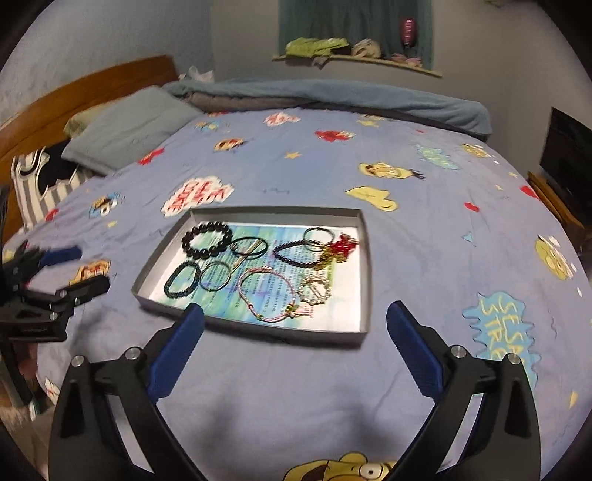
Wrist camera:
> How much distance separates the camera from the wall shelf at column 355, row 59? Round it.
about 153 centimetres
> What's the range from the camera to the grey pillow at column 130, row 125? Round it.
about 72 centimetres
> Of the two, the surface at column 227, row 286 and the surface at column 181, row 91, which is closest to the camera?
the surface at column 227, row 286
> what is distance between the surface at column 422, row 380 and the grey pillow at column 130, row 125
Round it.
about 116 centimetres
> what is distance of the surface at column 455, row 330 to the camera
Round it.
about 20 centimetres
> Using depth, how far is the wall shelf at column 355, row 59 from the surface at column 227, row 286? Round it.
about 223 centimetres
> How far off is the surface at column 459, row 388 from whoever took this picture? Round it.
about 4 centimetres
